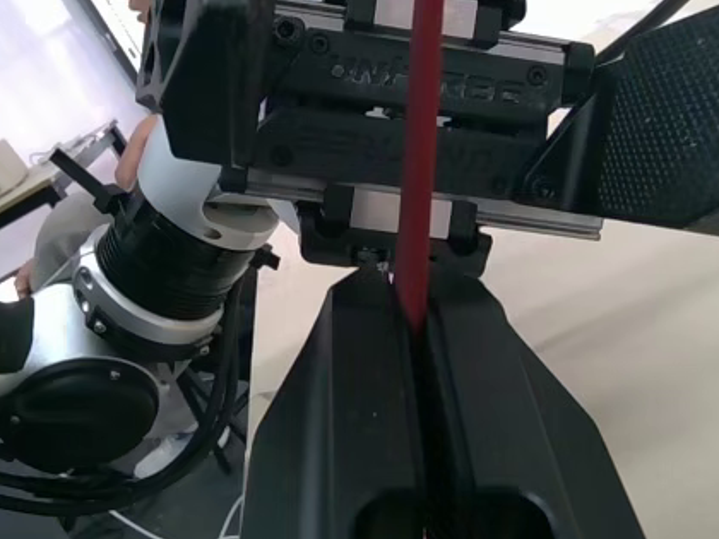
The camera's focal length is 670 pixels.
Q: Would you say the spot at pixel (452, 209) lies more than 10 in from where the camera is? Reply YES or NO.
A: NO.
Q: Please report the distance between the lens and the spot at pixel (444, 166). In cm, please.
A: Approximately 12.9 cm.
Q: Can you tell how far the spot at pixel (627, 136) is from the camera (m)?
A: Approximately 0.104 m.
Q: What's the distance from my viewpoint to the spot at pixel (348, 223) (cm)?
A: Approximately 13.2 cm.
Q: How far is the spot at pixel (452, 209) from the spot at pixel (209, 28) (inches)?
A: Approximately 2.5 in.
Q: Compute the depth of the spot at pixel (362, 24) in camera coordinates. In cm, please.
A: Approximately 12.3 cm.
